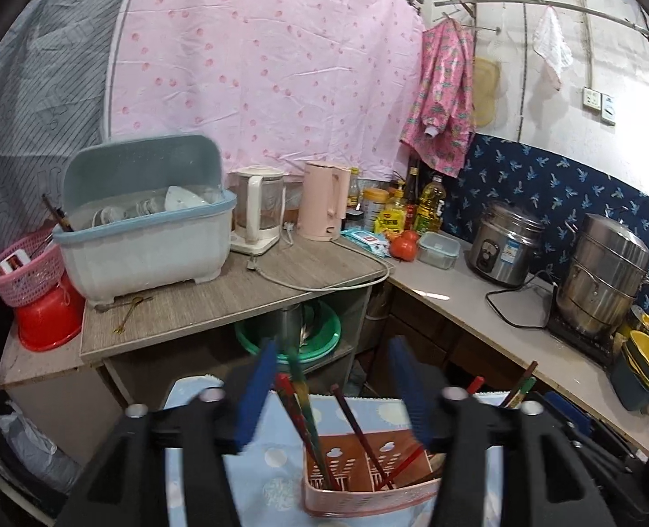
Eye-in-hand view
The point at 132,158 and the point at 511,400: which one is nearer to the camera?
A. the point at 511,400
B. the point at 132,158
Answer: A
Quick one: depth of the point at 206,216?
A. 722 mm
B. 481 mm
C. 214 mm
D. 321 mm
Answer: B
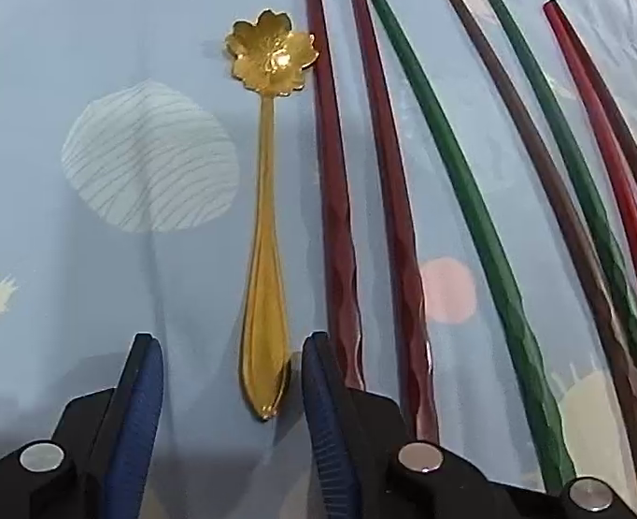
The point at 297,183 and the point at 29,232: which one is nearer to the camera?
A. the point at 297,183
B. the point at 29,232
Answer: B
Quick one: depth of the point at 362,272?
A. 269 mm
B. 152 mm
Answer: B
